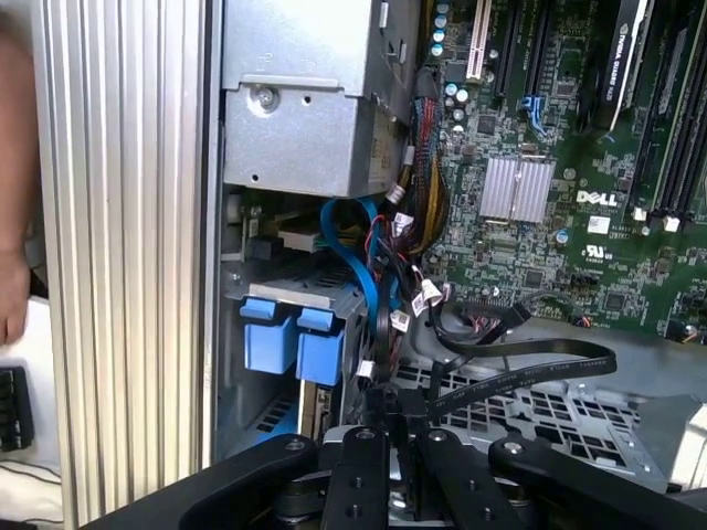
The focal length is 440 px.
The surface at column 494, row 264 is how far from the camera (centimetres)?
About 33 centimetres.
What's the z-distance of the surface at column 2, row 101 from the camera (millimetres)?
Depth: 531 millimetres.
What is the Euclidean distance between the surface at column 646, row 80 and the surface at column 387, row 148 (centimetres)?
Close to 17 centimetres.
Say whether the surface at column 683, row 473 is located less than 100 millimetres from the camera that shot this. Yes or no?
No.
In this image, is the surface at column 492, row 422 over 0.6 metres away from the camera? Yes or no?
No.
